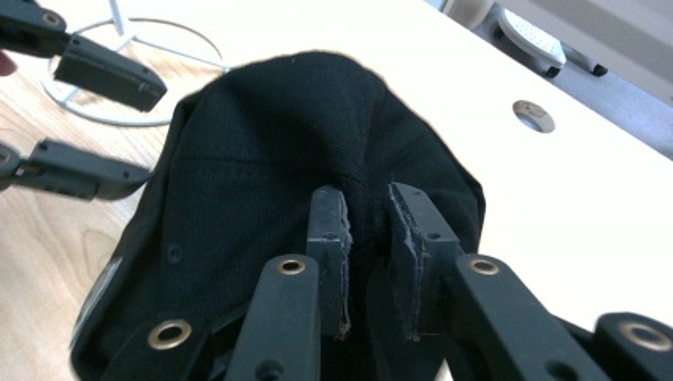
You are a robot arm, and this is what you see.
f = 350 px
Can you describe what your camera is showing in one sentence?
Dark gripper jaws are around a black fabric item above a light tabletop, with a pale wire stand and another pair of gripper fingers at the left.
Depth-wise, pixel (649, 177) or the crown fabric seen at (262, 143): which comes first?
The crown fabric seen at (262, 143).
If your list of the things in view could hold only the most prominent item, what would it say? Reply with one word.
Fabric
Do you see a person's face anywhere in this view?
No, no face is visible.
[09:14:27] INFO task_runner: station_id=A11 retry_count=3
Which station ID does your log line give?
The station ID is A11.
